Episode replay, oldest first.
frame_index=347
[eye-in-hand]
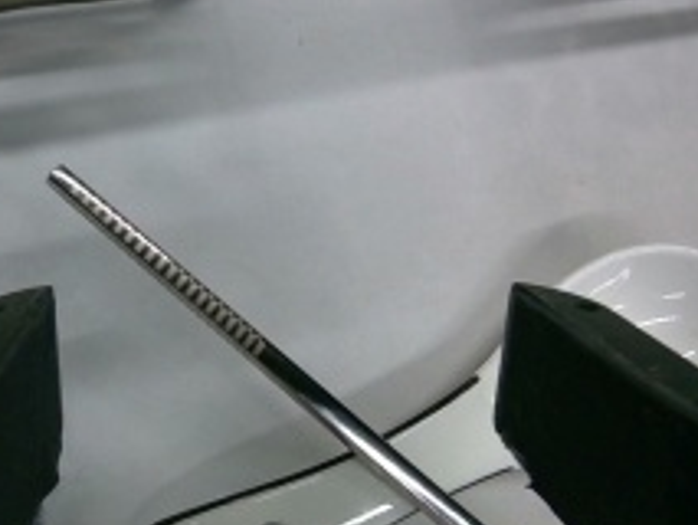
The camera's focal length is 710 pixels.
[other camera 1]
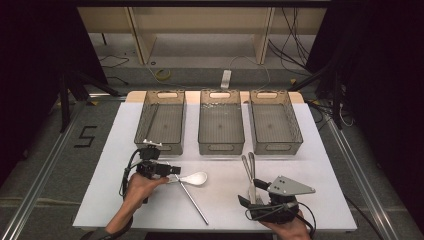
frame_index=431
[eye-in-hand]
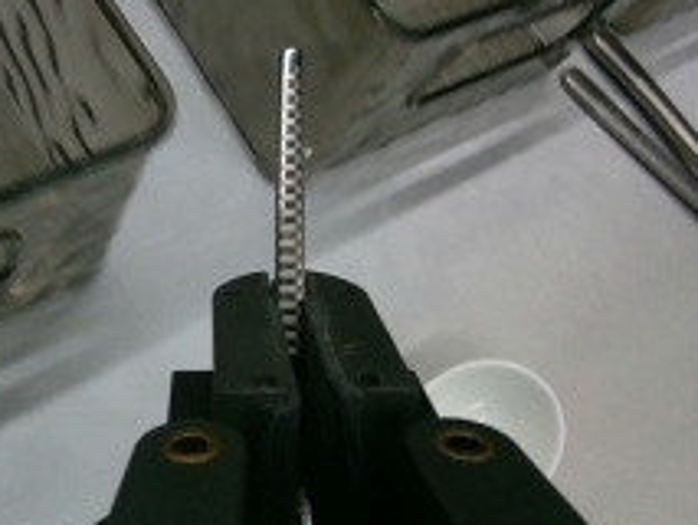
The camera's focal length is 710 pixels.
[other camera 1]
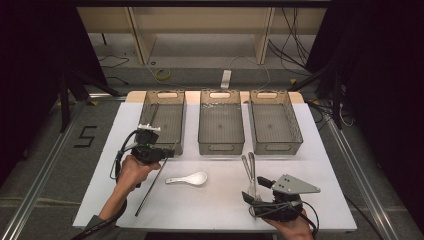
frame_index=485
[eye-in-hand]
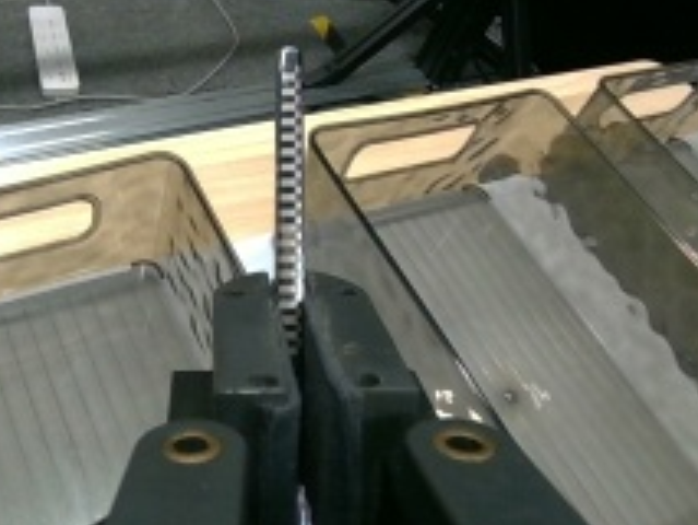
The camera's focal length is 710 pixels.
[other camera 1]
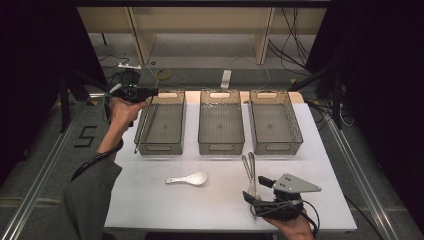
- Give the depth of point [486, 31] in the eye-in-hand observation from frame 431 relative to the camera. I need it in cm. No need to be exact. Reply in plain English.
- It's 20 centimetres away.
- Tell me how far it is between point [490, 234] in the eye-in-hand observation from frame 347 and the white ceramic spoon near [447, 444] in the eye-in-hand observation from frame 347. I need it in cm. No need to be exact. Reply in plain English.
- Straight line: 5 centimetres.
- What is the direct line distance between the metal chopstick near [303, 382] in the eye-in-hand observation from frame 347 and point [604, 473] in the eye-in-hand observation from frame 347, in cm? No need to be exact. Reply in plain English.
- Straight line: 6 centimetres.
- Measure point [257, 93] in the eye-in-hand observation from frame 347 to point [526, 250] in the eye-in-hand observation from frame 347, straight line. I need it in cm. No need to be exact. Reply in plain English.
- The distance is about 7 centimetres.
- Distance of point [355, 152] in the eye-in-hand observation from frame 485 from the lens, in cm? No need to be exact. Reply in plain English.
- Point [355, 152] in the eye-in-hand observation from frame 485 sits about 36 centimetres away.
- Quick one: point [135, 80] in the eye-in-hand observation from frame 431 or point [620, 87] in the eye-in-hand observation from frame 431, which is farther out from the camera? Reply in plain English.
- I'd go with point [620, 87] in the eye-in-hand observation from frame 431.
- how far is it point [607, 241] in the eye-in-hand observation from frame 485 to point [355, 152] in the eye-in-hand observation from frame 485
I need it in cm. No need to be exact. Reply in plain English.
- It comes to 14 centimetres.
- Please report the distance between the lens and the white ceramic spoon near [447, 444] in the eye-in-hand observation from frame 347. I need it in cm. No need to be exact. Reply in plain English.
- I'd say 14 centimetres.
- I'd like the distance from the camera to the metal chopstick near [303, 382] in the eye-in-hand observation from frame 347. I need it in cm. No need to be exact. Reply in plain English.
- It's roughly 13 centimetres from the lens.
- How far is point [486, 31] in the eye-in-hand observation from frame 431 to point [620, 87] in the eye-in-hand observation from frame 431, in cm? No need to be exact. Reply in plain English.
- Estimated: 15 centimetres.
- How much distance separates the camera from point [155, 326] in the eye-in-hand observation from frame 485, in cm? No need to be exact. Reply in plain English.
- The depth is 32 centimetres.
